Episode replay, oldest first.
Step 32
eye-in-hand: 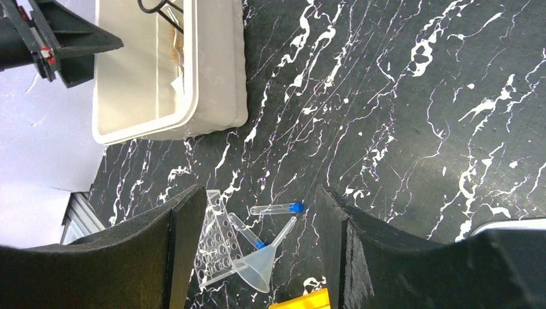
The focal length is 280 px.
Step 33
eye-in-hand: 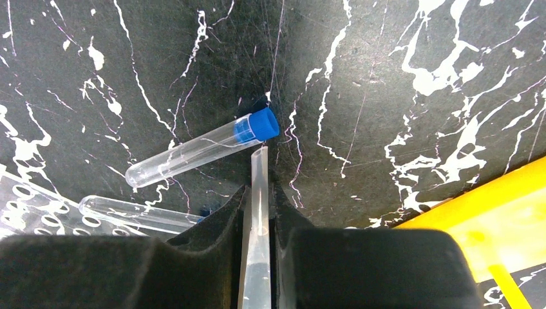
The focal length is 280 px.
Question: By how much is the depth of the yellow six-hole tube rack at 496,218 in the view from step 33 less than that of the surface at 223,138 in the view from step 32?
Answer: 0.332 m

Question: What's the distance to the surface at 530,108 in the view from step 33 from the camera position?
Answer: 0.115 m

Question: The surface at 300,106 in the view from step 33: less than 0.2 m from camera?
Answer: yes

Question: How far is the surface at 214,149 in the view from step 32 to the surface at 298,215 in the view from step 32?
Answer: 0.189 m

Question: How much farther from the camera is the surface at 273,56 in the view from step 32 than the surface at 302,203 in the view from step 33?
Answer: 0.273 m

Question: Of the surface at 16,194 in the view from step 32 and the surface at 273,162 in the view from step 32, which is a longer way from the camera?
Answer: the surface at 16,194 in the view from step 32

